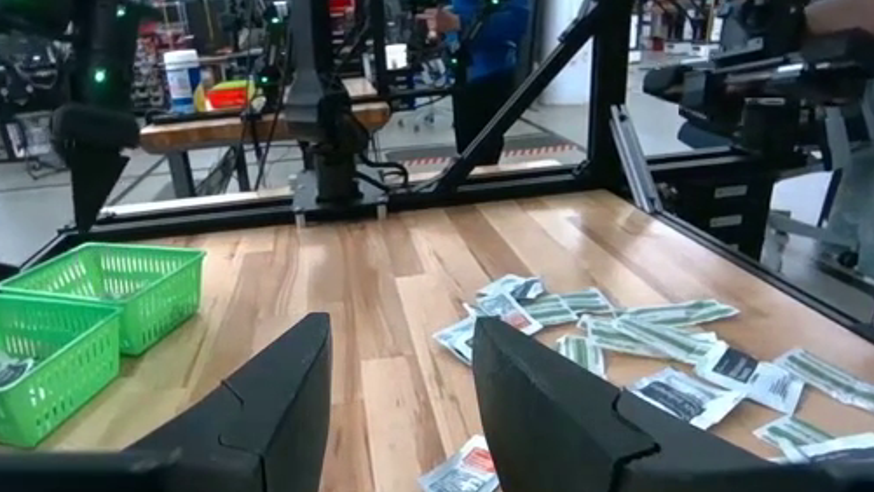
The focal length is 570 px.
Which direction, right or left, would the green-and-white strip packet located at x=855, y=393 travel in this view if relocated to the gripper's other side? Left.
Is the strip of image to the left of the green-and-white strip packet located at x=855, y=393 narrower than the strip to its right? No.
